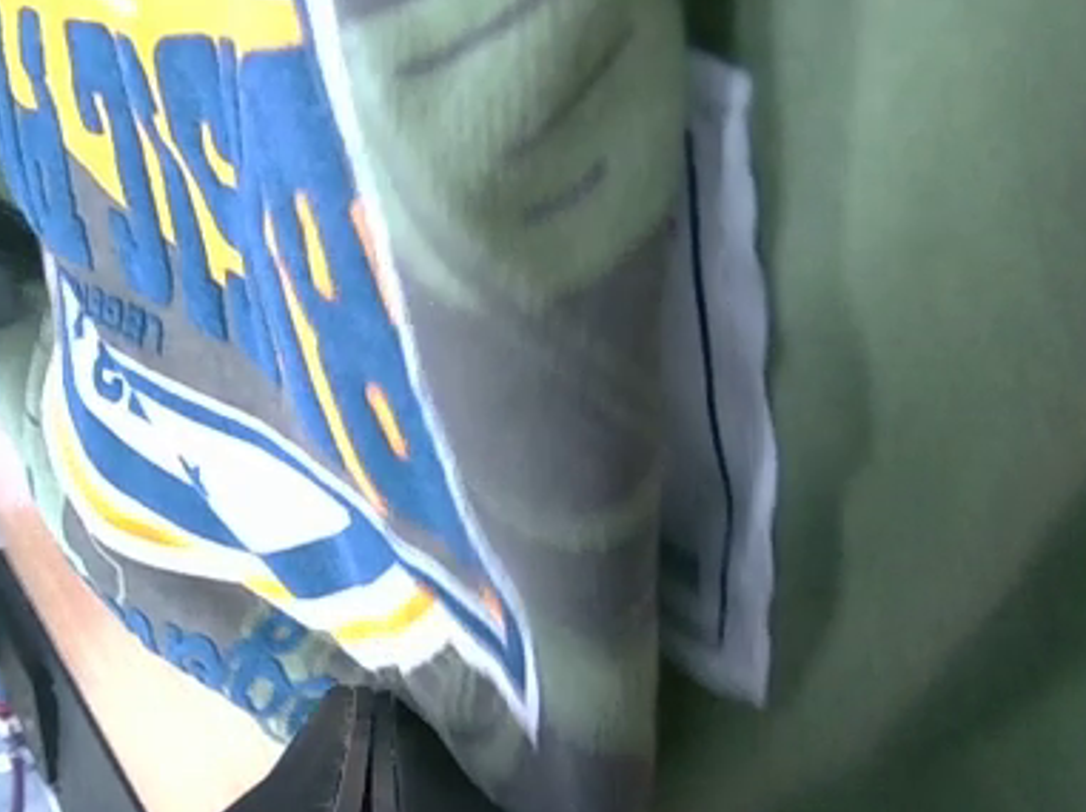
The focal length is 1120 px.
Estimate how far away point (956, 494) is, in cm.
7.2
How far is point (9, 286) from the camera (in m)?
0.22
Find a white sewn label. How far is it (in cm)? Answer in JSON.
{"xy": [719, 425], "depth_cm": 8.1}
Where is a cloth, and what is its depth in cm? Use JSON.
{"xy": [1024, 118], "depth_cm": 6.0}
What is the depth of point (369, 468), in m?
0.11
